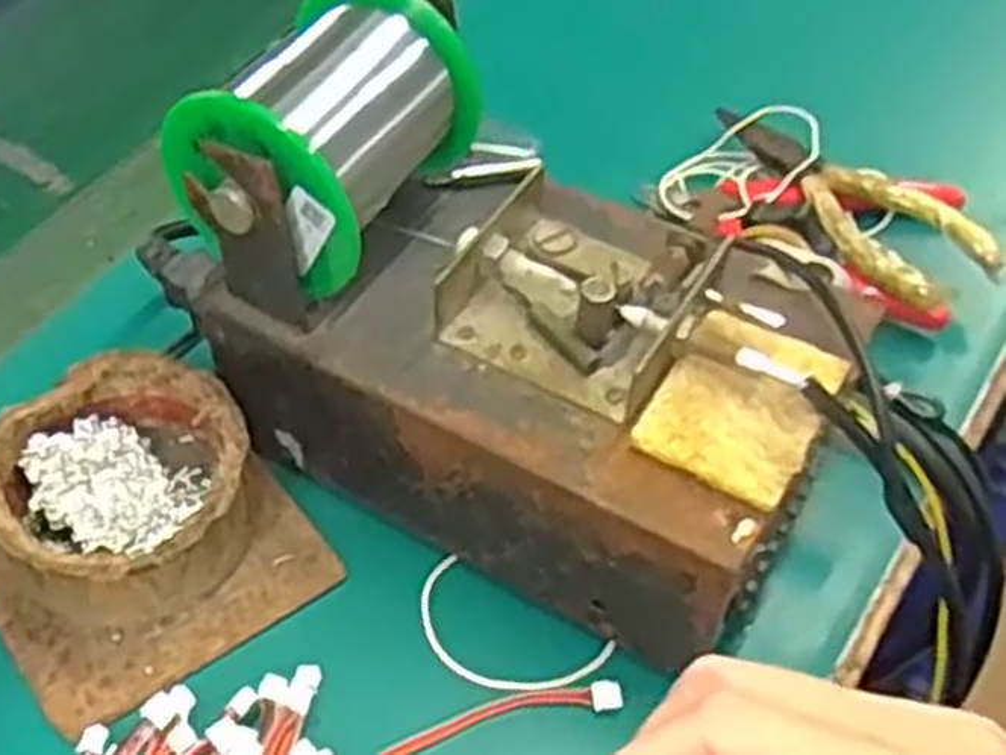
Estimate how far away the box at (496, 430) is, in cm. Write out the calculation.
Edges: (209, 271), (761, 576)
Real span ~ 20.2 cm
Span in pixels = sqrt((761 - 209)**2 + (576 - 271)**2) = 631 px
Focal length ~ 1180 px
Depth = focal length * real span / span in pixels = 1180 * 20.2 / 631 = 37.8 cm
